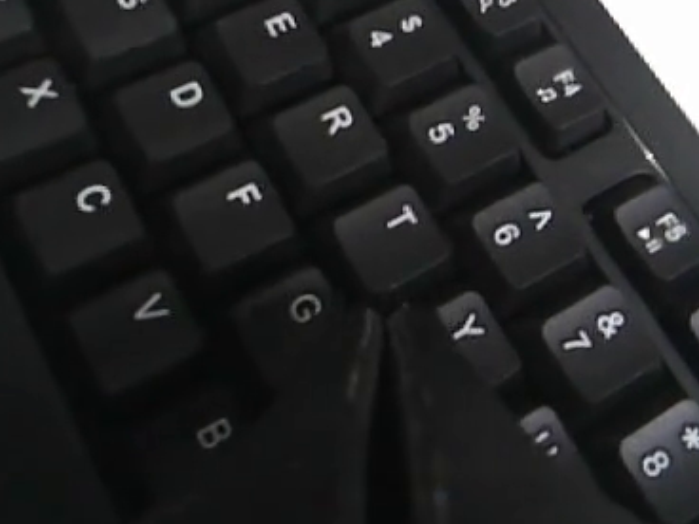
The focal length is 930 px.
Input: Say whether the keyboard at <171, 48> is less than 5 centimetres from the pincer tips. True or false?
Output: False.
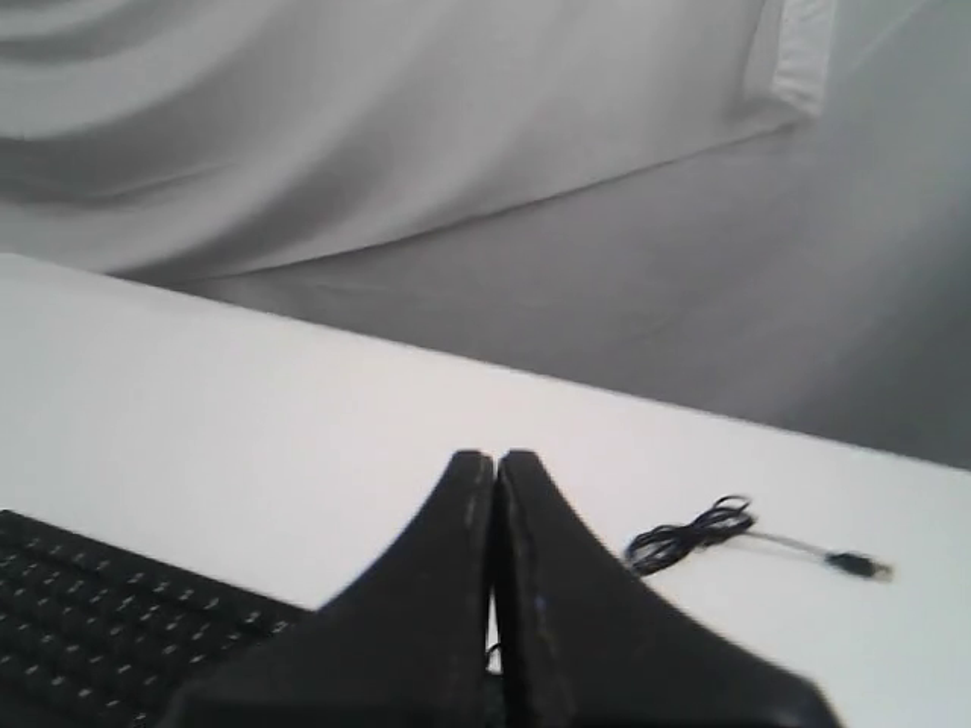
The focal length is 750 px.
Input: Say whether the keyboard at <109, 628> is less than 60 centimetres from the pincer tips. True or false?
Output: True.
